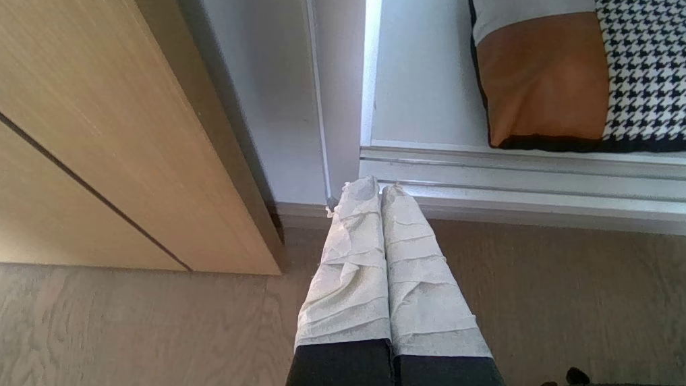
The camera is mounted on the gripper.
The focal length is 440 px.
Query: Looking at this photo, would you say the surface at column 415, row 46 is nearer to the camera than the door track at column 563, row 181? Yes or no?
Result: No
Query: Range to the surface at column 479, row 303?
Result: Roughly 73.2 cm from the viewpoint.
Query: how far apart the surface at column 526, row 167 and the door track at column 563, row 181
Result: Just about 6.4 cm.
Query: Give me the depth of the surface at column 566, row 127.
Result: 68.8 cm.
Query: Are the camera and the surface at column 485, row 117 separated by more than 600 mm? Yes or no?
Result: Yes
